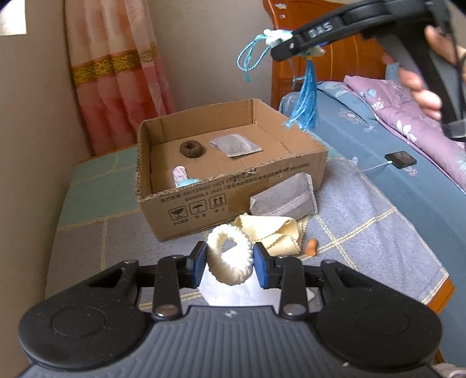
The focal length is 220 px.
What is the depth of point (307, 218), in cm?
29.2
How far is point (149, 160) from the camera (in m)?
0.382
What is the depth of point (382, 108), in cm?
75.4
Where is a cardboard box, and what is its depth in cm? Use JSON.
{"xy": [233, 189], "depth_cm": 25.4}
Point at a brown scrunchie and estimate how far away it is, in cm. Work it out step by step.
Position in the image: (190, 148)
Edges: (179, 149), (205, 149)
Apparent size = 205 - 179 = 26 px
Real size ≈ 4.8 cm
Depth = focal length * real size / apparent size = 220 * 4.8 / 26 = 40.6 cm
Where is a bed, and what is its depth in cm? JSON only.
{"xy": [393, 145], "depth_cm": 66.5}
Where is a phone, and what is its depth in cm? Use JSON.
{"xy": [401, 159], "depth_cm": 59.1}
